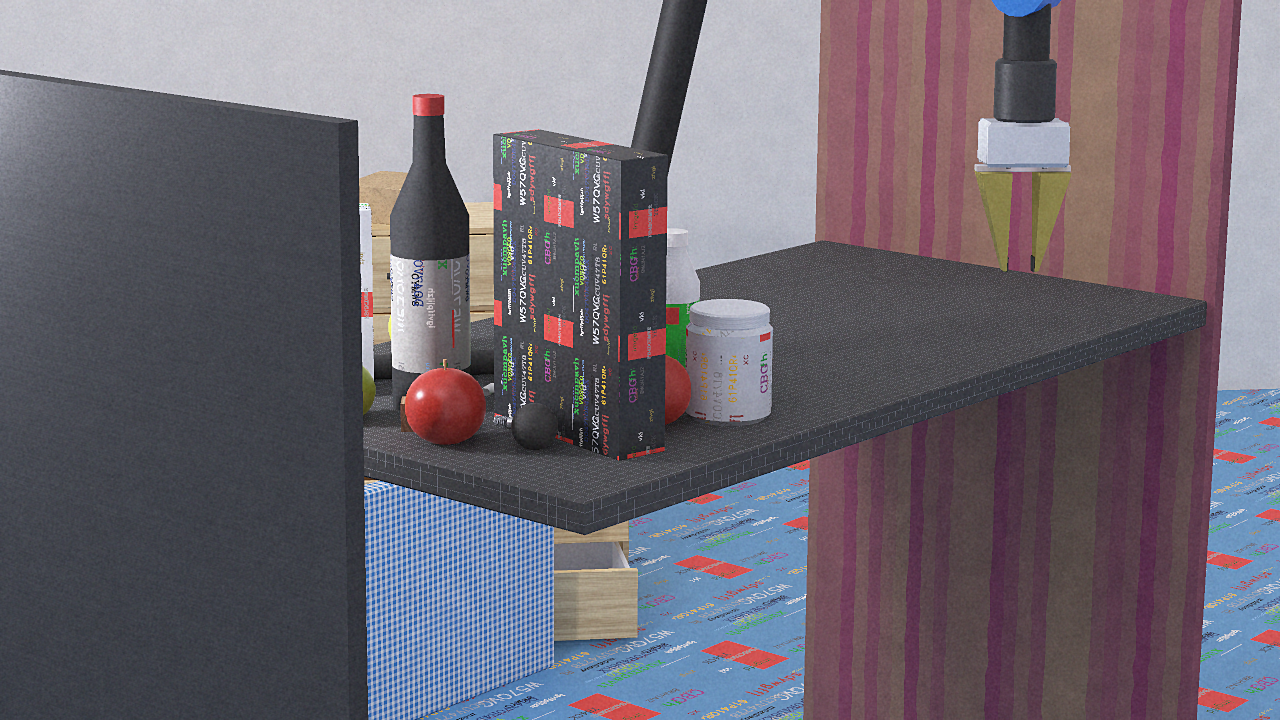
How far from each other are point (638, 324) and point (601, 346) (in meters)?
0.04

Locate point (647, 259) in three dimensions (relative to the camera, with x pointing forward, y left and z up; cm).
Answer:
(229.1, -0.7, 8.9)

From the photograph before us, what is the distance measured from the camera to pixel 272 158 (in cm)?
193.9

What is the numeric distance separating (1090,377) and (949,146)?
1.106 feet

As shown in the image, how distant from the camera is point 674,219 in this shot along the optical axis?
5856 mm

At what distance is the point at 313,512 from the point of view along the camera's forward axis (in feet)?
6.49

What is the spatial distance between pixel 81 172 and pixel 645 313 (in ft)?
1.69

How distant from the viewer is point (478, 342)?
276.6 cm

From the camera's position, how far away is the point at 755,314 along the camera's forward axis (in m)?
2.42

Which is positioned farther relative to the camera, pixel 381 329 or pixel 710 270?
pixel 381 329

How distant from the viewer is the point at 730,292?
3.03 m

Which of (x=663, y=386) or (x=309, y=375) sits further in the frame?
(x=663, y=386)

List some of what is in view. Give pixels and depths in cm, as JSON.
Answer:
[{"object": "ball", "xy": [534, 426], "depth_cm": 232.5}, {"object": "bottle", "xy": [429, 259], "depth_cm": 243.6}]

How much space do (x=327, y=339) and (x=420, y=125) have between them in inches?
21.18

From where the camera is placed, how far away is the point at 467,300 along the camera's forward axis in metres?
2.47

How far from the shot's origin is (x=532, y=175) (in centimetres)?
235.6

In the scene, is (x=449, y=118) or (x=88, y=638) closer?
(x=88, y=638)

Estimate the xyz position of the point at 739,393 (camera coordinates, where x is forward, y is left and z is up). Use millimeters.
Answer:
(2424, -94, -32)
